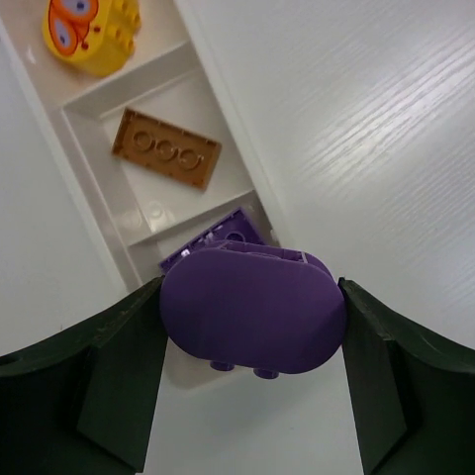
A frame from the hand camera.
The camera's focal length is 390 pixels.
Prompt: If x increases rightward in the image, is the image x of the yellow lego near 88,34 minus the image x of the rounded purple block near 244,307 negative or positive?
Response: Negative

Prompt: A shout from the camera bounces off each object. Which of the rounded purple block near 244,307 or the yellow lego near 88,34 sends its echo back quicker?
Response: The rounded purple block

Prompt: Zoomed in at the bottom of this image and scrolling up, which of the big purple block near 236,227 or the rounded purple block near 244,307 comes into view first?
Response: The rounded purple block

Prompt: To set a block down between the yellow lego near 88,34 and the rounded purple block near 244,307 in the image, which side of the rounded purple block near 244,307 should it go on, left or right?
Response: Left

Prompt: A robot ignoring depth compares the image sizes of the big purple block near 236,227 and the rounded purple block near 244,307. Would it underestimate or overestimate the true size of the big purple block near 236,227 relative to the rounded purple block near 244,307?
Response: Underestimate

